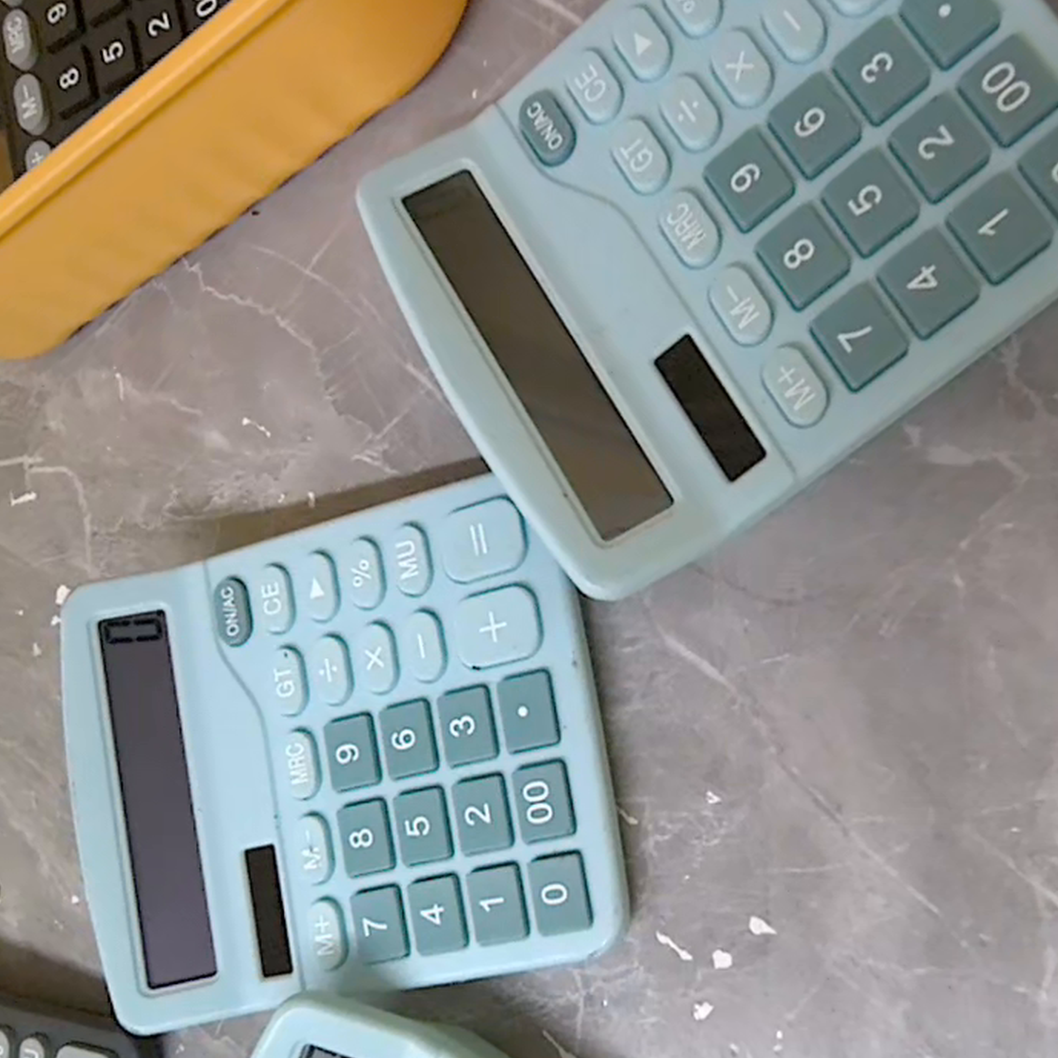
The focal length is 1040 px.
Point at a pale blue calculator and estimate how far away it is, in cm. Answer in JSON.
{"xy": [826, 160], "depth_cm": 23.5}
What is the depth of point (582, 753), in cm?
26.7
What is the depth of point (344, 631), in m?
0.289
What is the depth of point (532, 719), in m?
0.271
